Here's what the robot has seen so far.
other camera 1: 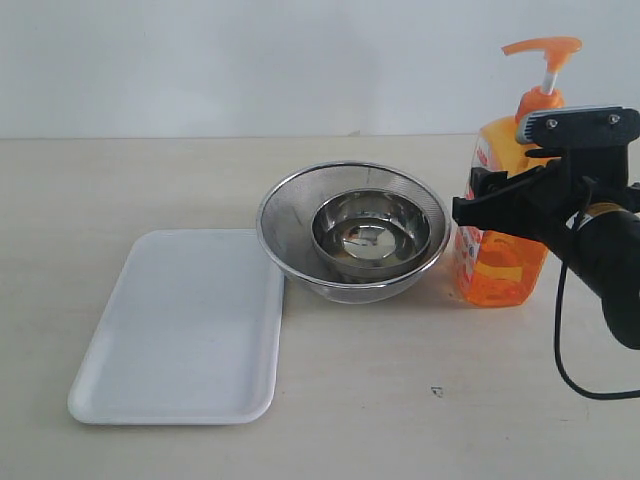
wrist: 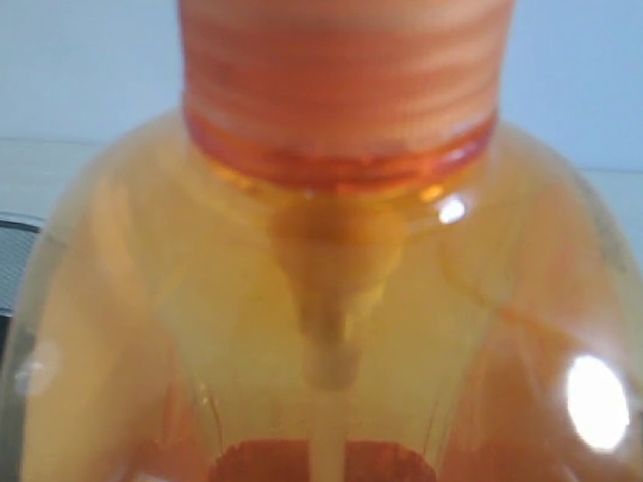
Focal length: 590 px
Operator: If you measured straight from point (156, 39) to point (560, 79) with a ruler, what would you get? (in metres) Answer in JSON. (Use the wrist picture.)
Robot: {"result_m": 0.280}
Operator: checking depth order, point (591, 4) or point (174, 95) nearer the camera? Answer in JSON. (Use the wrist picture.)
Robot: {"result": "point (591, 4)"}
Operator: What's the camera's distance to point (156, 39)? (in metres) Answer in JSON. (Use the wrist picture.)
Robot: {"result_m": 0.401}
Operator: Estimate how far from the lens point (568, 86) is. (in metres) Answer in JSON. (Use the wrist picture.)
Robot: {"result_m": 0.406}
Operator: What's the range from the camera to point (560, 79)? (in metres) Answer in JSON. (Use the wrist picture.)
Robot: {"result_m": 0.403}
